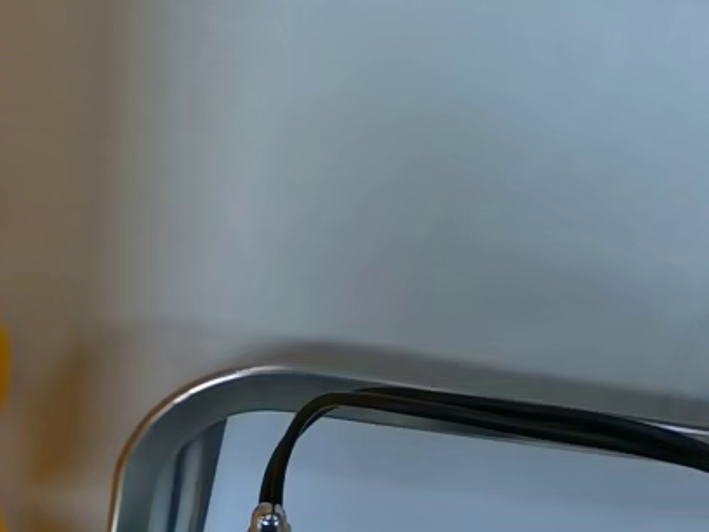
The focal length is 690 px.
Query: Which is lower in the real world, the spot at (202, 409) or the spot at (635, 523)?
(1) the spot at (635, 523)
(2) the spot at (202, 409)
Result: (1)
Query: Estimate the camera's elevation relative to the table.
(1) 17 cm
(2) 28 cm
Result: (1)
